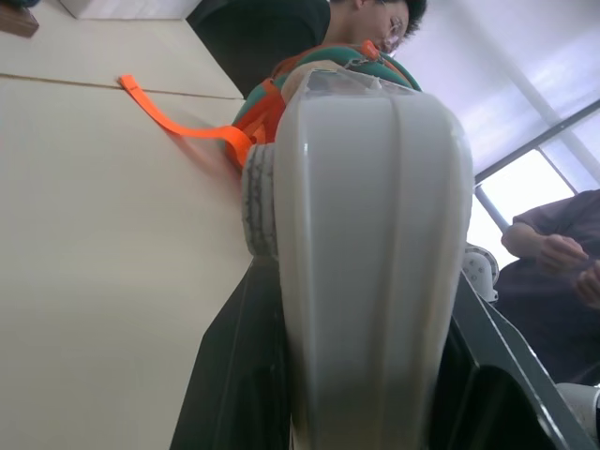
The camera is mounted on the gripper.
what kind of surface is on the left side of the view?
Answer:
a pale cream tabletop
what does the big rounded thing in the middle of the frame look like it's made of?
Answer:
It looks like smooth, glossy plastic.
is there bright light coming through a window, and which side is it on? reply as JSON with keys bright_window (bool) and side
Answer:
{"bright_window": true, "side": "right"}
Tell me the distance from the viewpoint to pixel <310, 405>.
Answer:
2.3 in
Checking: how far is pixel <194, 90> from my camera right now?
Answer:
15.3 in
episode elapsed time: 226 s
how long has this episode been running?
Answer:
226 s
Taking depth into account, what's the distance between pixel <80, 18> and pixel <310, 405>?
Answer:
13.9 in
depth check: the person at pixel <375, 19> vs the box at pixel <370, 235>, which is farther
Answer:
The person
